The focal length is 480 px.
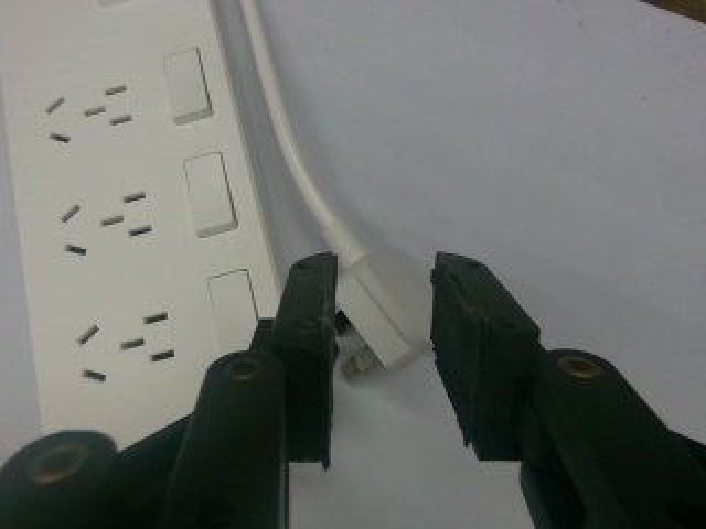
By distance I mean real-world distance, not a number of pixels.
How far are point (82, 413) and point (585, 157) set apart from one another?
0.661ft

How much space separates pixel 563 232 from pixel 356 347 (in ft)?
0.29

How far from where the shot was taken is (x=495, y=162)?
18.9 cm

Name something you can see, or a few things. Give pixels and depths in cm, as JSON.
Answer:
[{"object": "plug", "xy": [384, 309], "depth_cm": 14.4}]

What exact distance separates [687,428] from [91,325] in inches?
8.07

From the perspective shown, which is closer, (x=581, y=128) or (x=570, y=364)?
(x=570, y=364)

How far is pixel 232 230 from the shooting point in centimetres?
16.2

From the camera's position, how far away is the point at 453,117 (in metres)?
0.19

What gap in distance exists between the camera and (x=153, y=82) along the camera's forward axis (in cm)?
17.6

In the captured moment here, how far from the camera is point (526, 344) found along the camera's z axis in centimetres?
7.2

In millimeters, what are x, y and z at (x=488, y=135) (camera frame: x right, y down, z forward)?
(54, -51, 191)

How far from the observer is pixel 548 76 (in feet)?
0.64

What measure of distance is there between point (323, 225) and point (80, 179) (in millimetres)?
89

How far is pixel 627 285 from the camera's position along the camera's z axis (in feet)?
0.58

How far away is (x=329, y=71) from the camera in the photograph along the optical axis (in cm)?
20.0

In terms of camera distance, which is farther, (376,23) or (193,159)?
(376,23)

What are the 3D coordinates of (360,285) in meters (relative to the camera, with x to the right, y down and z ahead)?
(0.002, 0.006, 0.147)
